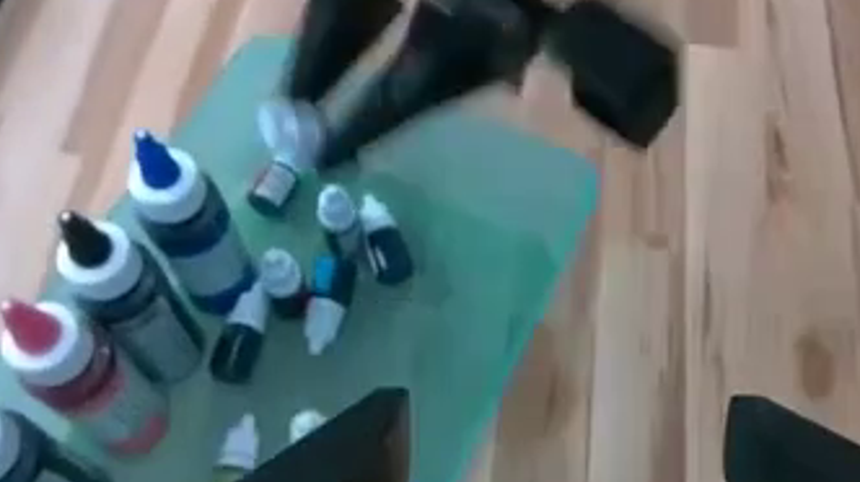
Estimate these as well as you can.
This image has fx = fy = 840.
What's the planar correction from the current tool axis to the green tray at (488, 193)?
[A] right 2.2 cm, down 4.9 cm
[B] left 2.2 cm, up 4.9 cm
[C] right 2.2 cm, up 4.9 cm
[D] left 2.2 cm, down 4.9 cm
[D]
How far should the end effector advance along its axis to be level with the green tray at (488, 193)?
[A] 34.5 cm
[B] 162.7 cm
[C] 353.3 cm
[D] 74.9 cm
[A]
